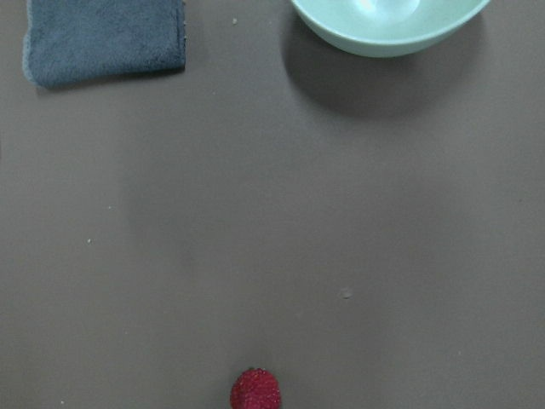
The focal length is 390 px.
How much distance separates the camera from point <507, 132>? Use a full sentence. From where the picture was taken, point <507, 132> is about 25.5 centimetres away.
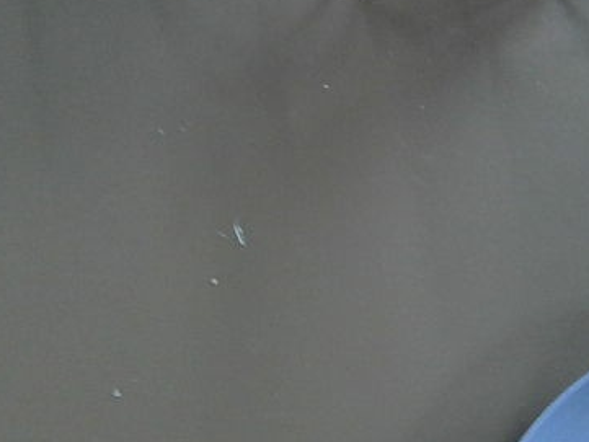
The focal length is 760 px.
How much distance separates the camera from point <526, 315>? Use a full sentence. From where the picture was taken, point <526, 315> is about 30.3 centimetres away.
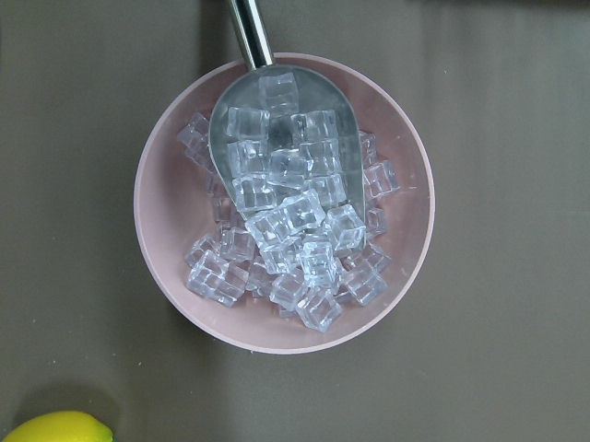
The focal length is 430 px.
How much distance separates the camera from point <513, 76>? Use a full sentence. From where the picture was taken, point <513, 76> is about 38.8 centimetres away.
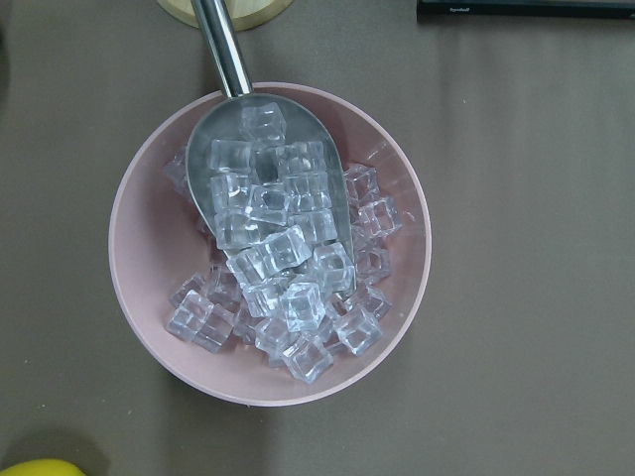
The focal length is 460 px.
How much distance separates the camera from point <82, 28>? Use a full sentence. From where the picture was taken, point <82, 28> is about 39.1 centimetres away.
